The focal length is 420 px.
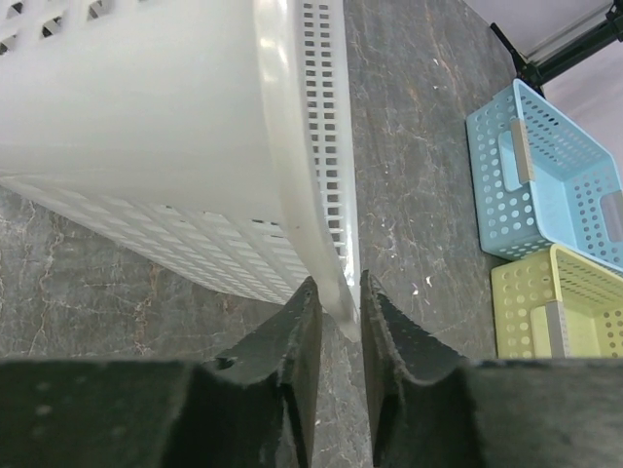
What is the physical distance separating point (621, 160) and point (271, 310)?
654 mm

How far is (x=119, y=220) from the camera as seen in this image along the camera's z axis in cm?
16.2

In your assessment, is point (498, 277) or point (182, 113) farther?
point (498, 277)

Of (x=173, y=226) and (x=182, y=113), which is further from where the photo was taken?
(x=173, y=226)

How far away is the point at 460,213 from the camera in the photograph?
48.4 cm

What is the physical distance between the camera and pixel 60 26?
0.316 feet

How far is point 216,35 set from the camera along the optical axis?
7.8 cm

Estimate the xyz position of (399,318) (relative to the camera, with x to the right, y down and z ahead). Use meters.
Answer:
(0.022, 0.020, 0.101)

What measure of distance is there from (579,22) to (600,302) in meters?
0.537

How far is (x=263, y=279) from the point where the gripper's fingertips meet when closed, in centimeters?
6.5

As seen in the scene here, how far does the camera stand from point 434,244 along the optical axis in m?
0.438

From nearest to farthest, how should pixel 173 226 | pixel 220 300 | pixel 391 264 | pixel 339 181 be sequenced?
pixel 173 226
pixel 339 181
pixel 220 300
pixel 391 264

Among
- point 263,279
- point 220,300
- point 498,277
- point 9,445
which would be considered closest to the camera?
point 9,445

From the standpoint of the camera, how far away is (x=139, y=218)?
14.9 cm

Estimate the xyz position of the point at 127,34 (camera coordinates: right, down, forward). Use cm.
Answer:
(-3.6, -3.9, 8.6)

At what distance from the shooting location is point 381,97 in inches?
18.02

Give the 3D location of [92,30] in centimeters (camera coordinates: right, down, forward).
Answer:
(-4.5, -4.2, 9.0)

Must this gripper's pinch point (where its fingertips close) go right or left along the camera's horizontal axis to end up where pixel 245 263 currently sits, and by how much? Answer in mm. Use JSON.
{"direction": "left", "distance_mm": 38}

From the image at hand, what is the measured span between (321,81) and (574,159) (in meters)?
0.541

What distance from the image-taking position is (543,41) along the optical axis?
802 millimetres

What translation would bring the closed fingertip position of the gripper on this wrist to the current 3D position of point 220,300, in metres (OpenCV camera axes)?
(-0.071, 0.028, 0.141)

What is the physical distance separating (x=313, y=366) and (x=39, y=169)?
8.9cm

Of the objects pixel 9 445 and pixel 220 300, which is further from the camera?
pixel 220 300

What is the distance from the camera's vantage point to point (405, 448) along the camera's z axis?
2.37 inches

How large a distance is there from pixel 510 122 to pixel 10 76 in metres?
0.483

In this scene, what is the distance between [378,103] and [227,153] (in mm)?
392

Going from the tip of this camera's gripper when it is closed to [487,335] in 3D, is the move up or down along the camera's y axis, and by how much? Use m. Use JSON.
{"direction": "down", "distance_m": 0.094}
